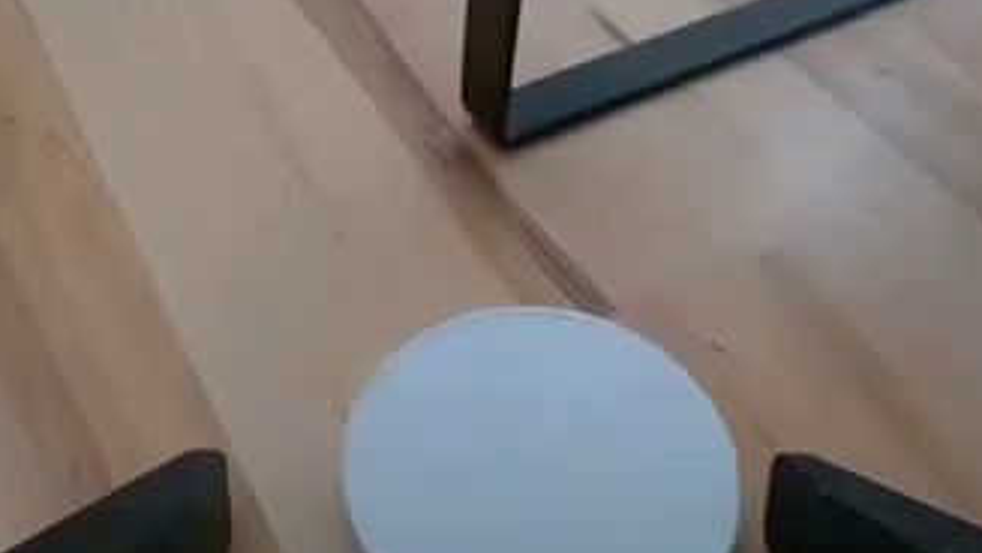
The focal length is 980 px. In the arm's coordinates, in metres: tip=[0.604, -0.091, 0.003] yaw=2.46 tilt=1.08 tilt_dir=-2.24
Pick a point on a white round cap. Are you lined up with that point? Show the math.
White round cap: pixel (539, 455)
Spot straight below the gripper: (510, 496)
Offset right in the image ≈ 0.004 m
Offset up in the image ≈ 0.006 m
Image right, in the arm's axes = (cos(yaw), sin(yaw)) = (cos(2.46), sin(2.46)) = (-0.777, 0.630)
Image up, in the arm's axes = (-sin(yaw), cos(yaw)) = (-0.630, -0.777)
Move = offset right × image right + offset up × image up = 0.004 × (-0.777, 0.630) + 0.006 × (-0.630, -0.777) = (-0.007, -0.002) m
Target = tip + move = (0.604, -0.091) + (-0.007, -0.002) = (0.597, -0.093) m
Length of the move = √((-0.007)² + (-0.002)²) = 0.007 m
Lined up (within 0.02 m)? 0.007 < 0.02, so yes
